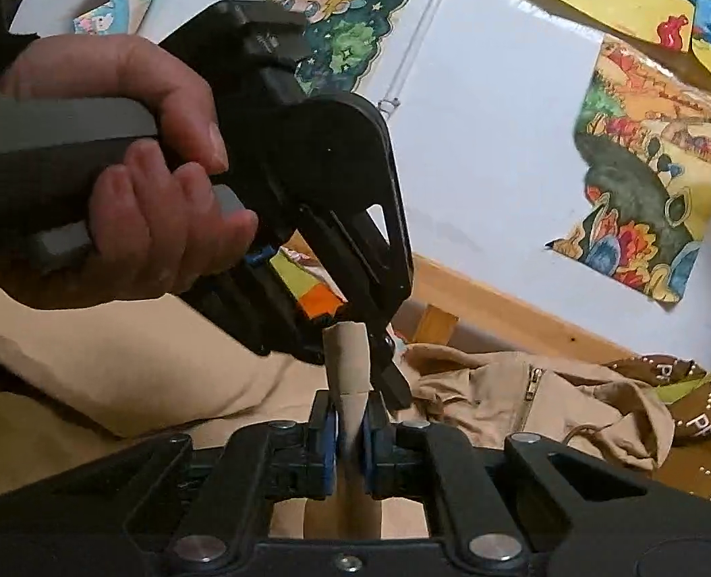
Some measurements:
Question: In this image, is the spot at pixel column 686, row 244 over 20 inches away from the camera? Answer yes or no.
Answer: Yes.

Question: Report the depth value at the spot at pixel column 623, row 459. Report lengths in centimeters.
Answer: 42.6 centimeters.

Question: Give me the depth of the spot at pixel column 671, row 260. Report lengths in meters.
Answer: 0.661 meters.

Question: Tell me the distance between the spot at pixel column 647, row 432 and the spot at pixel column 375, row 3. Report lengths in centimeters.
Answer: 74.4 centimeters.

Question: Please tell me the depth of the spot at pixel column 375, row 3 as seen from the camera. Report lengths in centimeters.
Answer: 74.5 centimeters.

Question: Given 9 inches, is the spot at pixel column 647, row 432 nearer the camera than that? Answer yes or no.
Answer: No.

